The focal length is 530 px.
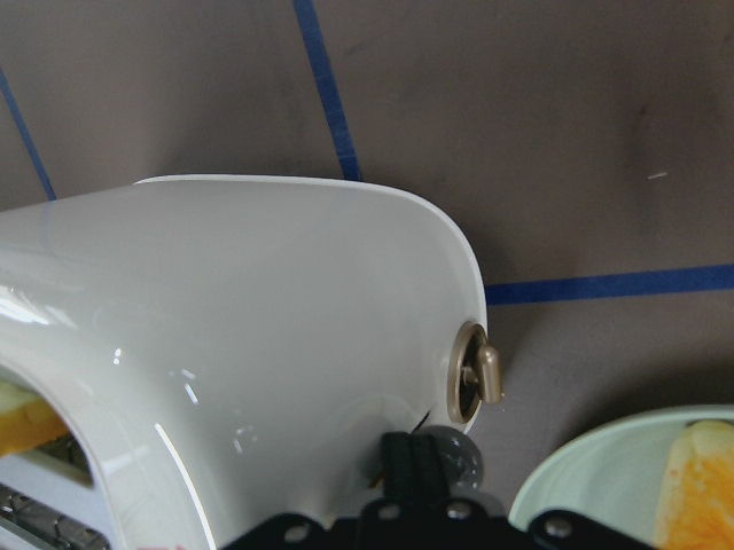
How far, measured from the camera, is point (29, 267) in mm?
139

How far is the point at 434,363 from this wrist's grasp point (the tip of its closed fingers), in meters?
0.038

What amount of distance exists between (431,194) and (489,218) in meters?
0.028

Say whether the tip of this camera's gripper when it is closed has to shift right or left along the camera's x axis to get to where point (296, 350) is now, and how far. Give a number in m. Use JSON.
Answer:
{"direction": "left", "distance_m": 0.032}

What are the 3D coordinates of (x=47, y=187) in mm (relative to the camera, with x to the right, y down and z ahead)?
(-229, -59, 370)

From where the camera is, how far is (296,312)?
14.9cm

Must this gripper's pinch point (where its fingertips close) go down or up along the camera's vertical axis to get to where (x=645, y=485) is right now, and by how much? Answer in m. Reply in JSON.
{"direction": "down", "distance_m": 0.036}

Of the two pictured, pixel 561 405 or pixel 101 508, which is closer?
pixel 101 508

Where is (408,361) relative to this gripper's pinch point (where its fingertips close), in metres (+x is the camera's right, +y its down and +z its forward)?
(0.001, -0.031, 0.012)

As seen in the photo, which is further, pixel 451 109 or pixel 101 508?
pixel 451 109

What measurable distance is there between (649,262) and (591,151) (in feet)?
0.162

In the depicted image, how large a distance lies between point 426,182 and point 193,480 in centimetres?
16.2

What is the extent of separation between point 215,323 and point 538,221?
0.470ft

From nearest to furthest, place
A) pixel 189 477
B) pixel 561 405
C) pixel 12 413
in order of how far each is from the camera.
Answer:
pixel 189 477 < pixel 12 413 < pixel 561 405

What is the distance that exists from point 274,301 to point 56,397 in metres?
0.056

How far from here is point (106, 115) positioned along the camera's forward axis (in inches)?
12.47

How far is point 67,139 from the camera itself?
342mm

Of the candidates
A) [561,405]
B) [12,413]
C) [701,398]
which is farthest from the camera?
[561,405]

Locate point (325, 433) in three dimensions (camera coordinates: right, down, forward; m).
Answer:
(-0.013, 0.042, 0.139)

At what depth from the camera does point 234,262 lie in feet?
0.502

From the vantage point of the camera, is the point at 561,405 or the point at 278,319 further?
the point at 561,405

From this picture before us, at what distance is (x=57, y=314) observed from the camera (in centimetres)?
12.6

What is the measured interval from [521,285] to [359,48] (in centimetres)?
12.5

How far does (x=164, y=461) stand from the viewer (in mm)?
116

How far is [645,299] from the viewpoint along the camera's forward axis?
0.212m

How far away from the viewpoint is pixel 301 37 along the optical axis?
240mm

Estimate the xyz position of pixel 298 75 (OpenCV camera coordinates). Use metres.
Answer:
(-0.035, -0.092, 0.247)
